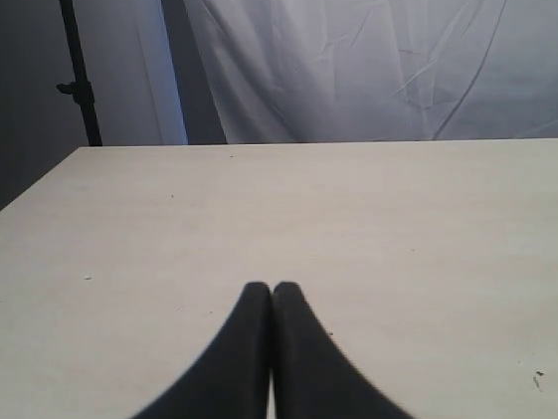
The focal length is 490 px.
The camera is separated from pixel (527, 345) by 34.8 centimeters.
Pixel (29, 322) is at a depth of 39.4 centimeters.
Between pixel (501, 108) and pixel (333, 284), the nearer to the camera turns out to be pixel (333, 284).
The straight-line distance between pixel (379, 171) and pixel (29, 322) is 39.8 centimeters.
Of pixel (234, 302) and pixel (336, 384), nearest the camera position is pixel (336, 384).
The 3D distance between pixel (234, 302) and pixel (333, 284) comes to 8.4 centimeters.
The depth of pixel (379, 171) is 58.9 centimeters.
